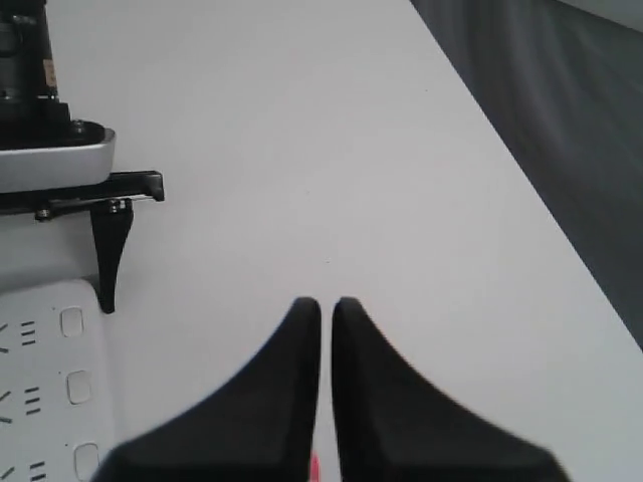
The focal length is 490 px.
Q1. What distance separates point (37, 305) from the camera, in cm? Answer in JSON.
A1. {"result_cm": 32}

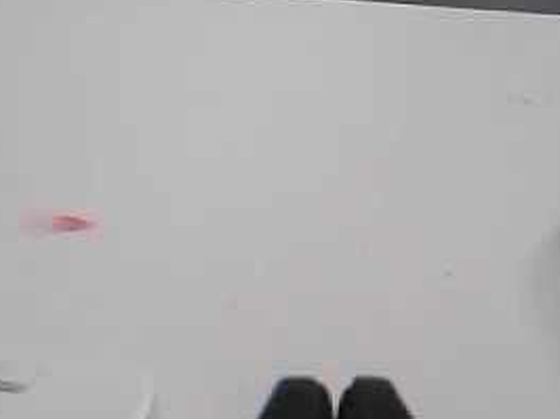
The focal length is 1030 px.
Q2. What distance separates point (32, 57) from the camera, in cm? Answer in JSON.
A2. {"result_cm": 63}

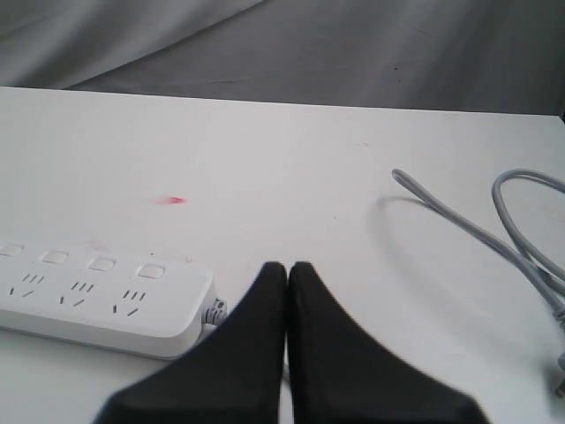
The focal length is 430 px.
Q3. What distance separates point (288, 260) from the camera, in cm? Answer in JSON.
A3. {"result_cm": 39}

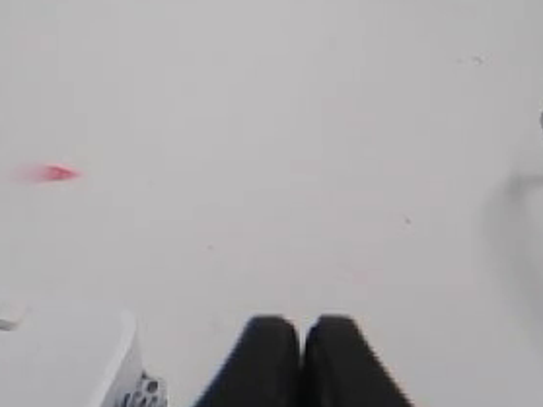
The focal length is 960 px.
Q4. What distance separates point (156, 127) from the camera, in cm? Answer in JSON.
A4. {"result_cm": 51}

